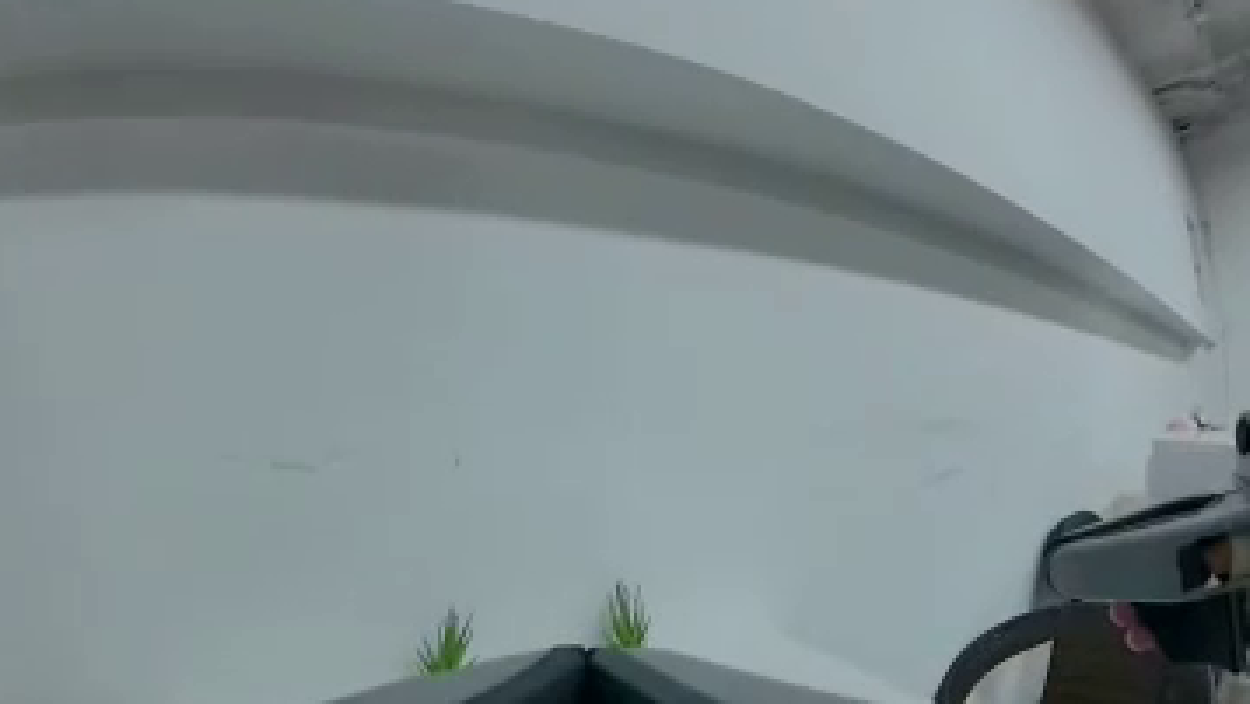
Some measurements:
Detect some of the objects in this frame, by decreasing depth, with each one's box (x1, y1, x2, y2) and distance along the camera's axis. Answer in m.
green plant: [602, 581, 651, 651]; 0.610 m
green plant: [417, 609, 473, 676]; 0.516 m

